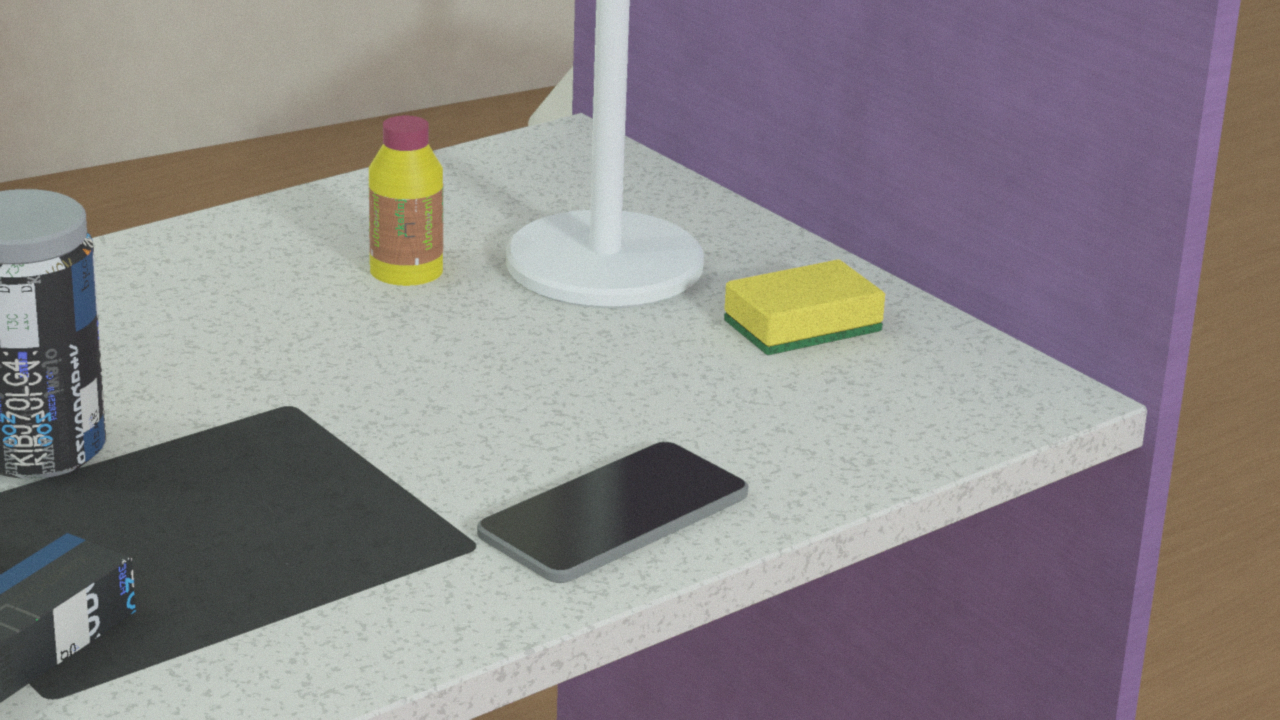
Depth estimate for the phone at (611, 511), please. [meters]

1.48 metres.

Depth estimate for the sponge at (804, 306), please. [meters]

1.68 metres.

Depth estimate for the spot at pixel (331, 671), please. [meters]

1.34 metres.

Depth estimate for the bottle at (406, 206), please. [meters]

1.73 metres.

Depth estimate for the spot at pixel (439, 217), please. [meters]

1.75 metres.

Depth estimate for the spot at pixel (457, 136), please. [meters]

4.07 metres.

